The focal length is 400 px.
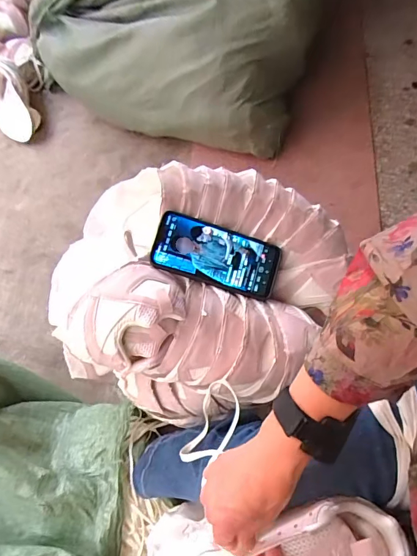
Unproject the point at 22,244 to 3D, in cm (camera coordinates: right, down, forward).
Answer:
(-50.8, -8.4, 118.6)

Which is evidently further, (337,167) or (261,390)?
(337,167)

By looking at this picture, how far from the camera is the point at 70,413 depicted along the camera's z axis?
0.83 m

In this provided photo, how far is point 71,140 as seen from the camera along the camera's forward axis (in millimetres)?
1331

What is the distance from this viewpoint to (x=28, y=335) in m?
1.05

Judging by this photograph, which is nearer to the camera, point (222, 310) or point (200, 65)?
point (222, 310)

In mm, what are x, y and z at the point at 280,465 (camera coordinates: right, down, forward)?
(59, 151, 304)

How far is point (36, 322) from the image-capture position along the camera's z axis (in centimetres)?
106.3

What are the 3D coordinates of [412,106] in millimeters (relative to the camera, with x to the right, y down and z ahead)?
(611, -506, 1186)

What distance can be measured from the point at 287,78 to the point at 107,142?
0.56m

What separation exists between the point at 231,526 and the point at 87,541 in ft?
1.61

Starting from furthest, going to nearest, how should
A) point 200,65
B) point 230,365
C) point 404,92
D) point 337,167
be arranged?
point 404,92 → point 337,167 → point 200,65 → point 230,365

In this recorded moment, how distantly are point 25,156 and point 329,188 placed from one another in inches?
36.81

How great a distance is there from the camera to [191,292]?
0.52 m

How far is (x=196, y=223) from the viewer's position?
542mm

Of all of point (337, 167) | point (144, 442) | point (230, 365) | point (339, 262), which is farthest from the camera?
point (337, 167)

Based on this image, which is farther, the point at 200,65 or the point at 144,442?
the point at 200,65

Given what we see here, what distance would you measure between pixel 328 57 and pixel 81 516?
126.6 centimetres

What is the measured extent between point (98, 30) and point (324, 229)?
0.85 meters

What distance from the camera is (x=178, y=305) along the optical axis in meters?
0.49

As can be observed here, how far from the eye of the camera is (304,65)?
1104 mm

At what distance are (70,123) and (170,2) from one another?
519 millimetres

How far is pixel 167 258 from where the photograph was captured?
528mm
